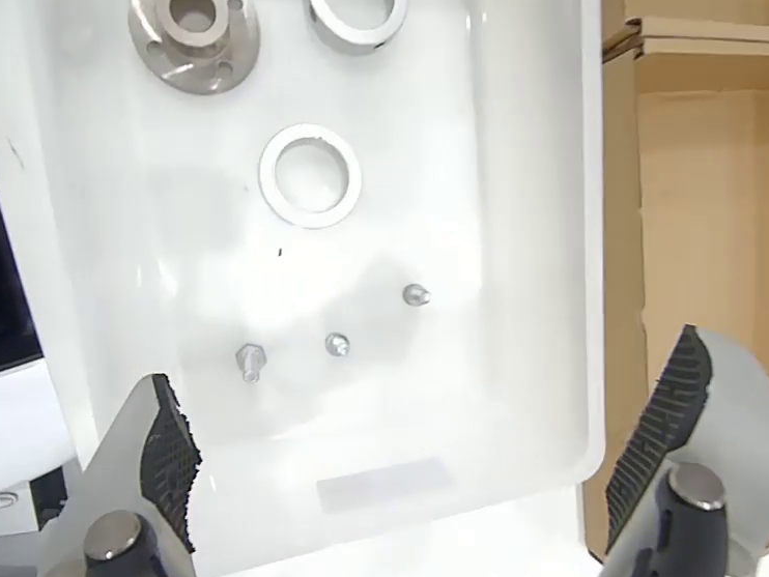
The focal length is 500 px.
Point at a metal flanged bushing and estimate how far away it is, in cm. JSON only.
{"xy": [193, 23], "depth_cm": 21.3}
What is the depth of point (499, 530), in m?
0.34
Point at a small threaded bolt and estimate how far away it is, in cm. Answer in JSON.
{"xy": [248, 357], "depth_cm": 26.2}
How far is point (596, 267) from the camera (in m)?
0.21
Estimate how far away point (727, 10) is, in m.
0.32
